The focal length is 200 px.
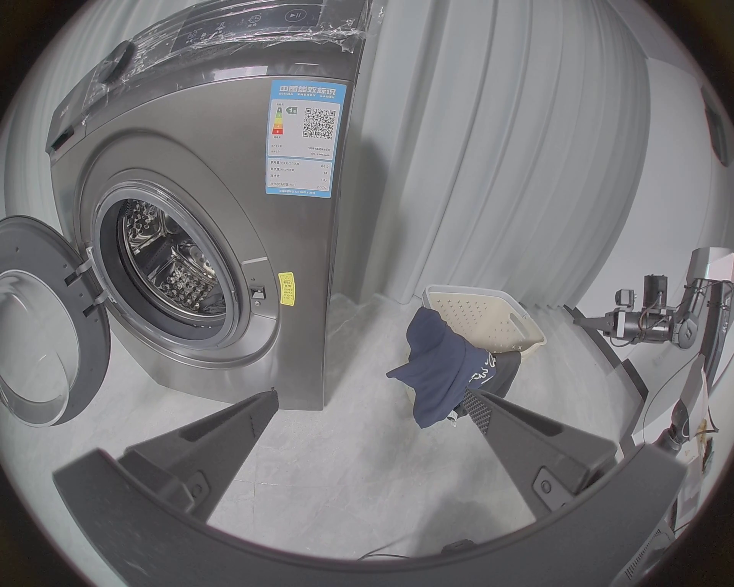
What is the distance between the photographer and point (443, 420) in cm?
58.0

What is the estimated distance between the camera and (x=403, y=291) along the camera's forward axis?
98.5 centimetres

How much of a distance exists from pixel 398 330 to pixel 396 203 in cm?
55.5

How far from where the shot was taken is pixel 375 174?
0.634m

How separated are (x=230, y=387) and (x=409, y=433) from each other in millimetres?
541

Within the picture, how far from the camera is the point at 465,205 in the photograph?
0.747 meters

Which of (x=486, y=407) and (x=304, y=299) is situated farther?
(x=304, y=299)

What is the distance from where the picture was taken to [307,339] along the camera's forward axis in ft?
1.043

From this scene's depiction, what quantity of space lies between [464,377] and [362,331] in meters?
0.527

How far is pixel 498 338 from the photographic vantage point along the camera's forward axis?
65.8cm

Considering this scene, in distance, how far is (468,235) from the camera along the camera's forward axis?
79.4 centimetres

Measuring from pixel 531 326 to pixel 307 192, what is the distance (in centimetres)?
72.4

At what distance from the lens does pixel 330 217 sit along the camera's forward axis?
0.655ft

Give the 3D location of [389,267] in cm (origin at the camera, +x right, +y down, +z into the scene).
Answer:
(11.1, -12.3, 96.1)

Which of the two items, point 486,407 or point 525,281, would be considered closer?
point 486,407

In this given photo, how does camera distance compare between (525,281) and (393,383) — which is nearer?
(393,383)

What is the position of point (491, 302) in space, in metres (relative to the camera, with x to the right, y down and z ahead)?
(0.464, 0.036, 0.659)
